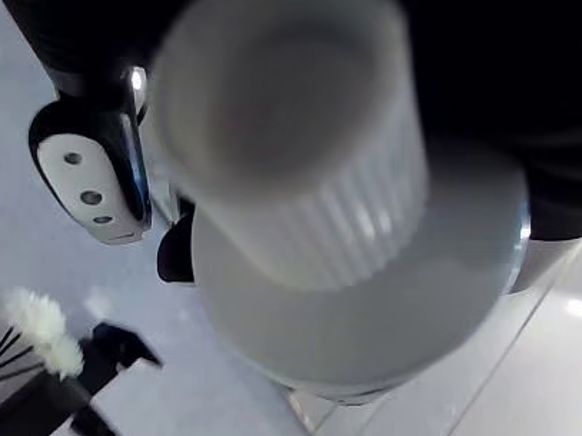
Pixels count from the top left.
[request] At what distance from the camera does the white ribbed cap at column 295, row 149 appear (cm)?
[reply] The depth is 6.2 cm.
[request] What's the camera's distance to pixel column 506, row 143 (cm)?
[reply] About 7.7 cm.
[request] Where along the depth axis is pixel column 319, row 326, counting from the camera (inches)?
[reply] Roughly 3.1 in from the viewpoint.
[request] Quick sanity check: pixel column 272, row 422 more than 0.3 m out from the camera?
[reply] yes
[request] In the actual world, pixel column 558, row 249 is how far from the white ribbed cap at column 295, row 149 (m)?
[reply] Around 0.080 m.
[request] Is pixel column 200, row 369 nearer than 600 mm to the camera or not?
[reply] yes
